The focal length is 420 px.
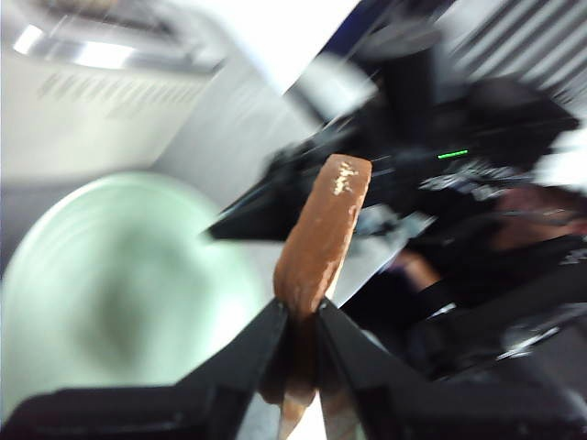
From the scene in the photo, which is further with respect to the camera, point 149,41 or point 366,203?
point 149,41

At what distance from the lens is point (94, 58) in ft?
1.022

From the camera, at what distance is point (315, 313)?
0.373 feet

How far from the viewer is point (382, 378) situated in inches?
3.15

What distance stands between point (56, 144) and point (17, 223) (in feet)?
0.269

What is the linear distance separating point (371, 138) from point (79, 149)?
0.281 m

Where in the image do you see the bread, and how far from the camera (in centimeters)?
(321, 234), 11.7 centimeters

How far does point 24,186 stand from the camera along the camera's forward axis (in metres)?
0.408

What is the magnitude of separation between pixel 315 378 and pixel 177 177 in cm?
48.9

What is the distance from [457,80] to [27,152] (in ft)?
1.137

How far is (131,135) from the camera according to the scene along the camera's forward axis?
425mm

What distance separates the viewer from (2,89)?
29.8cm

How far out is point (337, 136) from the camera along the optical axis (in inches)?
11.58

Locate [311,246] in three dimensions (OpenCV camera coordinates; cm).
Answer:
(0.3, 0.7, 11.6)

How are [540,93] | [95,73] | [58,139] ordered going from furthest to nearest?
[58,139], [95,73], [540,93]

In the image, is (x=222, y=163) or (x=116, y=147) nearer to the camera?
(x=116, y=147)

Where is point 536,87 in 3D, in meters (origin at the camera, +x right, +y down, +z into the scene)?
(0.150, -0.085, 0.266)

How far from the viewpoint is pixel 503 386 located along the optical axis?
0.059m
